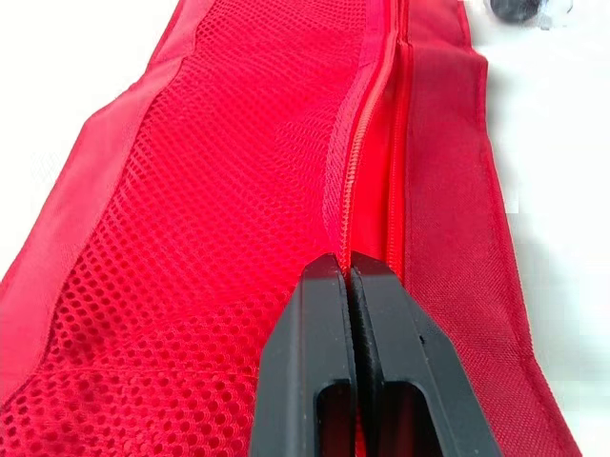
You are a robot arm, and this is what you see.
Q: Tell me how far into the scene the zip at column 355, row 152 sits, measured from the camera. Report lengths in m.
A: It's roughly 0.111 m from the lens.
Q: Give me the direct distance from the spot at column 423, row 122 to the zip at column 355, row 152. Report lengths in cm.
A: approx 5.3 cm
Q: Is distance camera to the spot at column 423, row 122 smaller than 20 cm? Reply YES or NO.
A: YES
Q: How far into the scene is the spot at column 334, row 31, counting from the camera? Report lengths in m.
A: Estimated at 0.166 m.
